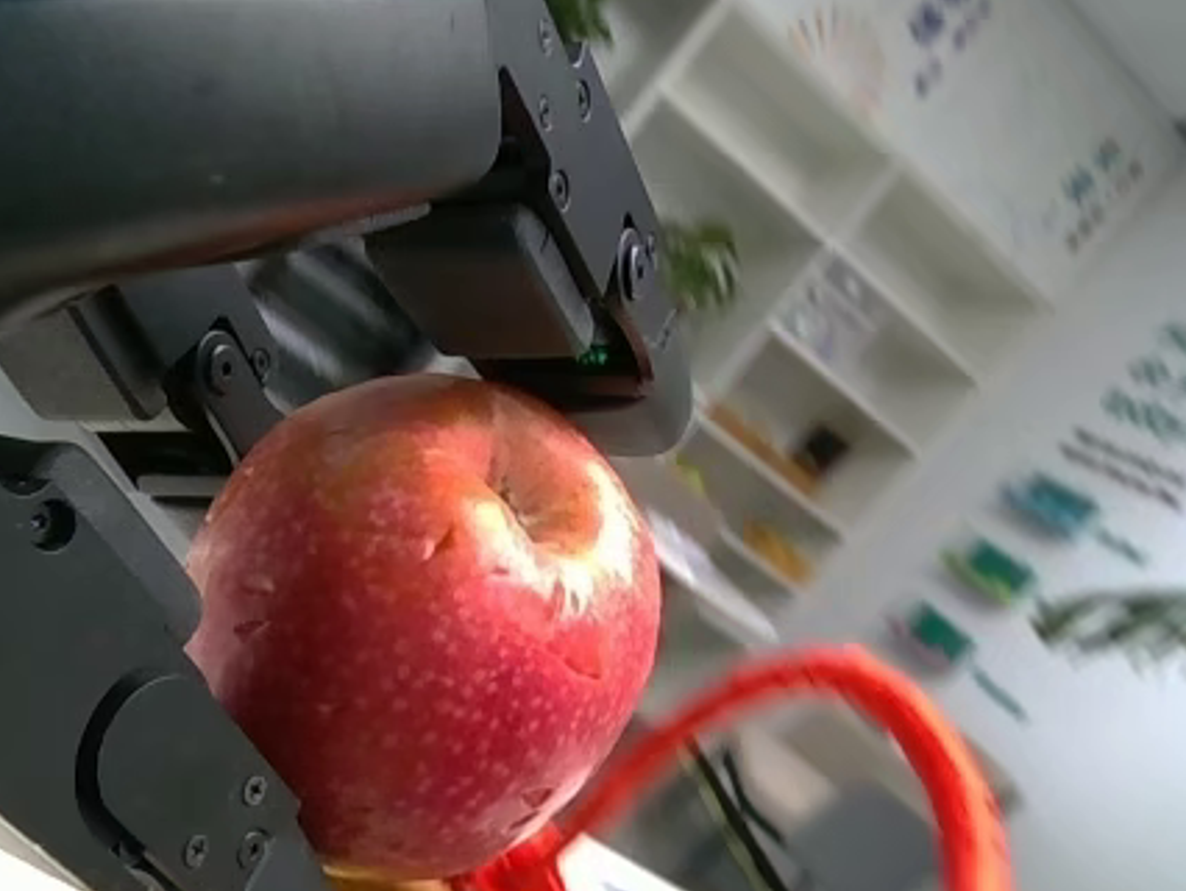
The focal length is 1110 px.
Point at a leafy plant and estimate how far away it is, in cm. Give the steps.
Position in the image: (694, 249)
Edges: (700, 221), (700, 310)
Span in the image = 310 − 221 = 89 px
True span ≈ 30.4 cm
Depth = focal length × true span ÷ span in the image = 1110 × 30.4 ÷ 89 = 379.1 cm
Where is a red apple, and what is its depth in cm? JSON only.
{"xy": [424, 563], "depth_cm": 11.9}
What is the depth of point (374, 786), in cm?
11.7
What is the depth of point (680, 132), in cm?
357.2
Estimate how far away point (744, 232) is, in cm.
381.8
